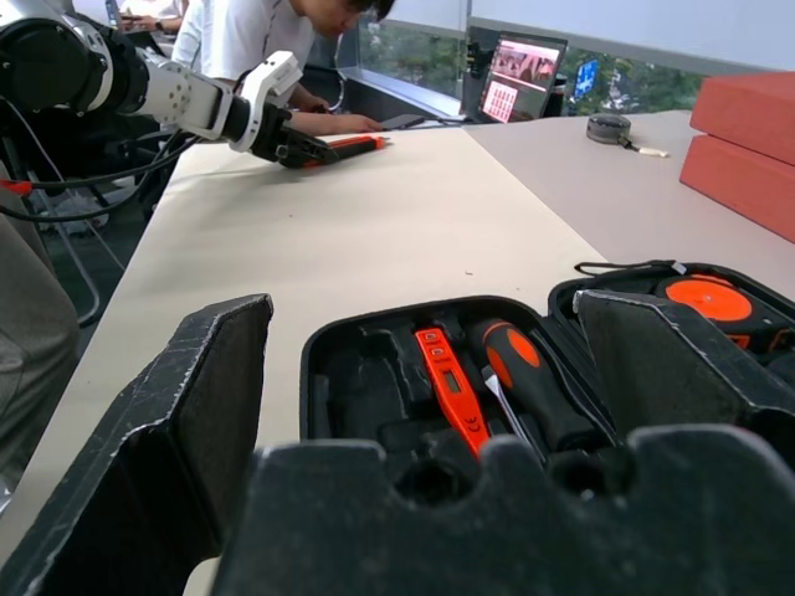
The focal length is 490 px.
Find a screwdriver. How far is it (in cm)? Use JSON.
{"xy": [526, 375], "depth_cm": 25.1}
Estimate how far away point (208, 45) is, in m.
0.91
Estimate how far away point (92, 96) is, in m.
0.37
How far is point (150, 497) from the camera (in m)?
0.06
